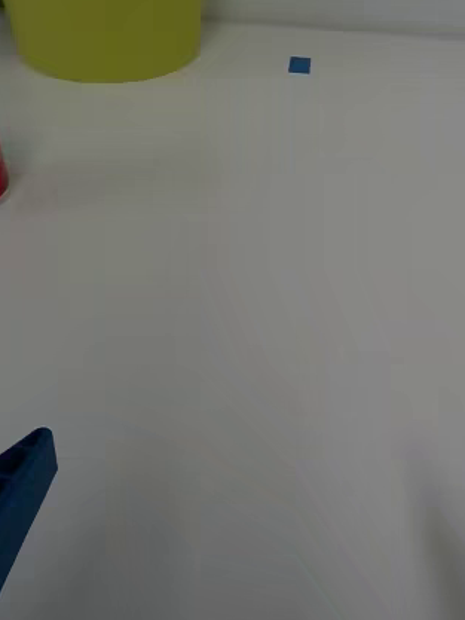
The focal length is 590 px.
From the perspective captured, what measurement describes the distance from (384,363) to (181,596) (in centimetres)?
12.7

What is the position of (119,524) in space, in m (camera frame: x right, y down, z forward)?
(-0.038, 0.072, 0.204)

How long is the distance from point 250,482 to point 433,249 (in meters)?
0.18

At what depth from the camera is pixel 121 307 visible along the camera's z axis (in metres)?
0.28

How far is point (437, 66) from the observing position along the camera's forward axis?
52.7 cm

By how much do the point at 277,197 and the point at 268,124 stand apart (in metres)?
0.10

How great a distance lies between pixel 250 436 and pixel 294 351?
4.9cm

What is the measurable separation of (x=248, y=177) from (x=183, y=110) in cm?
10.4

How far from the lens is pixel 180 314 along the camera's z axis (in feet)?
0.91

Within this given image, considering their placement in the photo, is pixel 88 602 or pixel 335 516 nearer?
pixel 88 602

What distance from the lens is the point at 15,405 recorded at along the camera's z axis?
9.40 inches

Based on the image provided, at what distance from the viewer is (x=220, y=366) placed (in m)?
0.26

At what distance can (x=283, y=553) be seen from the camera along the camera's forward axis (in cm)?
19.8

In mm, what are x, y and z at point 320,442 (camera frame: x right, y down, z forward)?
(34, 51, 229)

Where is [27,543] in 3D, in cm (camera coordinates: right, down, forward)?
(-6.7, 7.6, 19.9)

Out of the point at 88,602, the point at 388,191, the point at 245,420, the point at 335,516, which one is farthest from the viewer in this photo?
the point at 388,191

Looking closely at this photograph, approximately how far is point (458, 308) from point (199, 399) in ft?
0.45

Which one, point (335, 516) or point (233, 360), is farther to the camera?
point (233, 360)

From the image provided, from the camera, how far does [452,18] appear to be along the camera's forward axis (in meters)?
0.57

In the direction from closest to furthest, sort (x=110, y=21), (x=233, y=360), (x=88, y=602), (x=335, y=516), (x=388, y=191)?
1. (x=88, y=602)
2. (x=335, y=516)
3. (x=233, y=360)
4. (x=388, y=191)
5. (x=110, y=21)

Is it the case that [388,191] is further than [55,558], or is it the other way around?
[388,191]

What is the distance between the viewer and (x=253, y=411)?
0.783 ft

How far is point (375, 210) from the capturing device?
346mm
